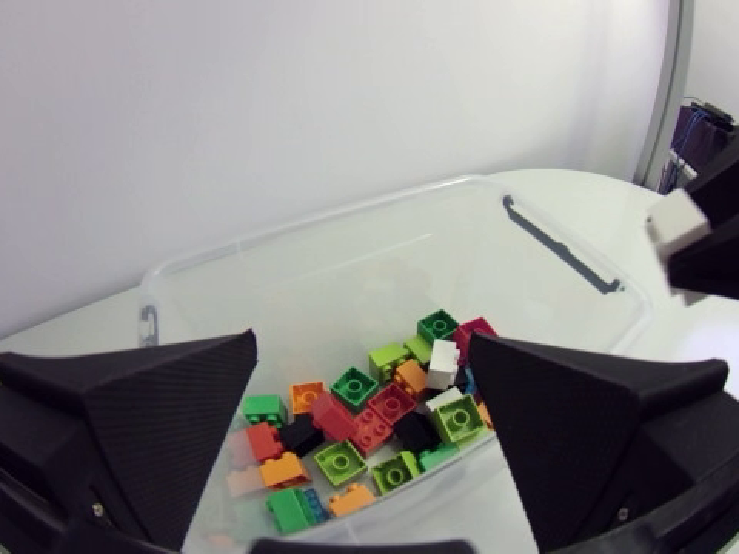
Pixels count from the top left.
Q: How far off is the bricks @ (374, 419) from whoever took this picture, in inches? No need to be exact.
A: Roughly 11 inches.
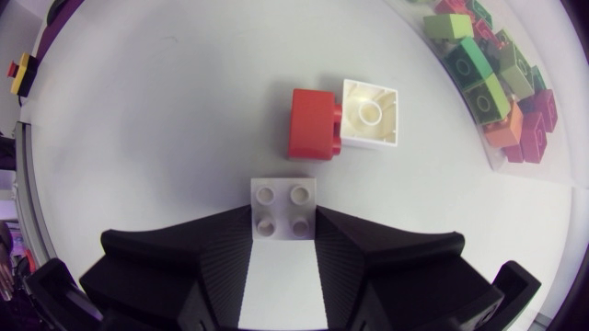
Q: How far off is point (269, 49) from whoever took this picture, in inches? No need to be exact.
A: Roughly 5 inches.
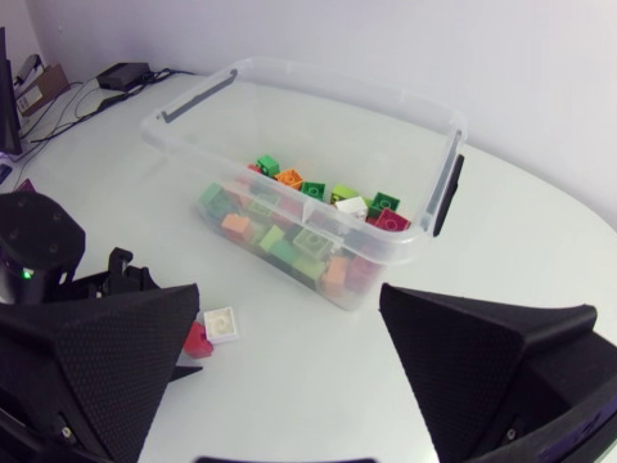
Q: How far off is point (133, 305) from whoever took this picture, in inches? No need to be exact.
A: Roughly 2 inches.
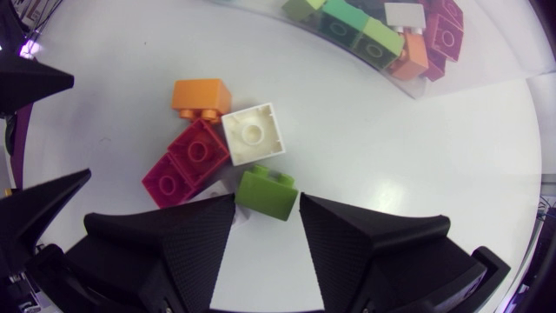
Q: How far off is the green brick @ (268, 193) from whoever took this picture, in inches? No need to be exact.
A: Roughly 5 inches.
